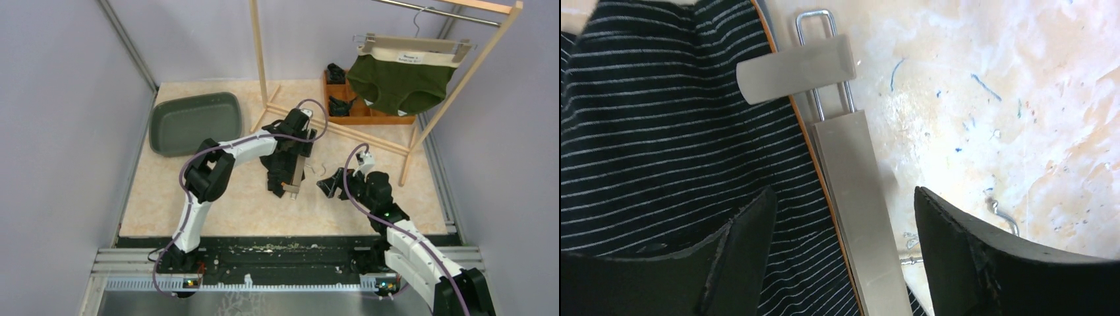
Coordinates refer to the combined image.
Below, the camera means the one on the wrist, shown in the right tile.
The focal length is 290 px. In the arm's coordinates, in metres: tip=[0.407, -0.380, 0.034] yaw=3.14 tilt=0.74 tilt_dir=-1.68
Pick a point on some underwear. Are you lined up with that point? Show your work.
Underwear: pixel (659, 131)
Spot straight below the gripper: (843, 191)
Offset right in the picture ~ -0.087 m
Offset up in the picture ~ 0.033 m
Picture right, in the arm's axes = (cos(yaw), sin(yaw)) = (cos(3.14), sin(3.14)) = (-1.000, 0.002)
Picture up, in the arm's axes = (-sin(yaw), cos(yaw)) = (-0.002, -1.000)
Move = offset right * picture right + offset up * picture up = -0.087 * (-1.000, 0.002) + 0.033 * (-0.002, -1.000) = (0.087, -0.033) m
Target = tip + move = (0.407, -0.380) + (0.087, -0.033) = (0.494, -0.413) m
Length of the move = sqrt(0.087**2 + (-0.033)**2) = 0.093 m
Lined up (within 0.02 m)? 0.093 >= 0.02, so no
